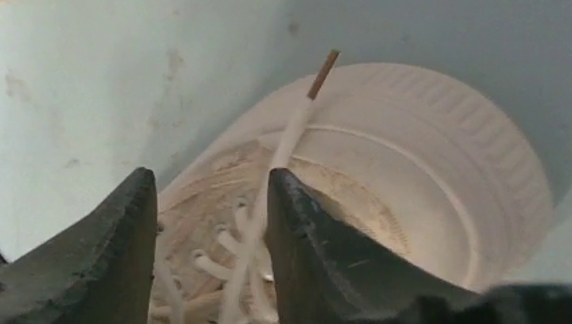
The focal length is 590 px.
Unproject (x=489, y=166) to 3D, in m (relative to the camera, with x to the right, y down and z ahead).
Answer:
(0.060, 0.001, 0.184)

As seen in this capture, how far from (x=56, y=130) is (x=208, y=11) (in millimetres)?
155

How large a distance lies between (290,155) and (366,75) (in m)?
0.038

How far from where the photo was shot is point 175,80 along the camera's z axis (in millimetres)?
285

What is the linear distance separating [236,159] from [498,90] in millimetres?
95

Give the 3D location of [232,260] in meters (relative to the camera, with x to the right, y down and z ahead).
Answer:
(-0.022, 0.038, 0.230)

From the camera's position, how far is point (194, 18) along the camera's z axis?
0.865 feet

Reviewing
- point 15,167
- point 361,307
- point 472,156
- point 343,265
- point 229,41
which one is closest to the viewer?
point 361,307

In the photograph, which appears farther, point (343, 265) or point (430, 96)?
point (430, 96)

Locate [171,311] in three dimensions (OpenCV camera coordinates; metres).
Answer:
(-0.047, 0.060, 0.240)

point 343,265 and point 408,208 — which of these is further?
point 408,208

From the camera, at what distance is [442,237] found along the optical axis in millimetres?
183

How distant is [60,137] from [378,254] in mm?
308

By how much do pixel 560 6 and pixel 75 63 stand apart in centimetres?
24.6

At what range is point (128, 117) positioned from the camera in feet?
1.032

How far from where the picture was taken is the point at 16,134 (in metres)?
0.383

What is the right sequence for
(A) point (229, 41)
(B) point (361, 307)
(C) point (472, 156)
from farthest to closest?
(A) point (229, 41) → (C) point (472, 156) → (B) point (361, 307)

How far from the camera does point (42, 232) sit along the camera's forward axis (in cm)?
41.1

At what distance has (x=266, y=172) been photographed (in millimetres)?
212

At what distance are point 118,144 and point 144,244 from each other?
0.706 ft

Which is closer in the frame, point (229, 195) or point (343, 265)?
point (343, 265)

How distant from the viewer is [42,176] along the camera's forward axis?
38.5 cm

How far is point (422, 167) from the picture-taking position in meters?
0.180
